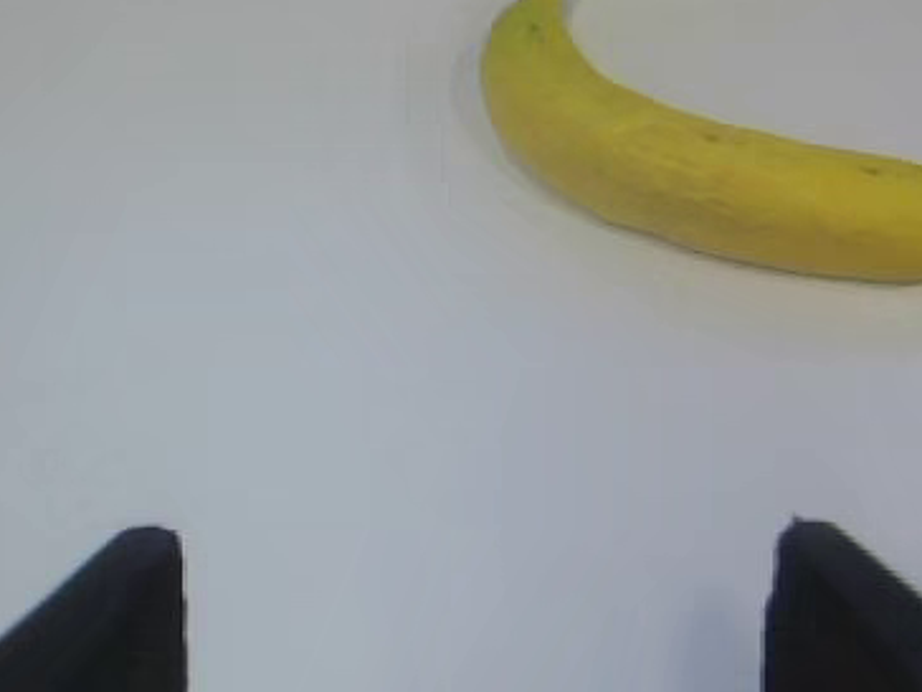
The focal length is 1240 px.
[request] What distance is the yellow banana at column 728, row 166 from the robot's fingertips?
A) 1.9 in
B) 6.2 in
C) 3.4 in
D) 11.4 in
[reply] D
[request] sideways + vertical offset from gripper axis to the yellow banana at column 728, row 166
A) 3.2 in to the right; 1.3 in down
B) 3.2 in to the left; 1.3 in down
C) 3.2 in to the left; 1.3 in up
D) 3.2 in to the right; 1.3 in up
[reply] A
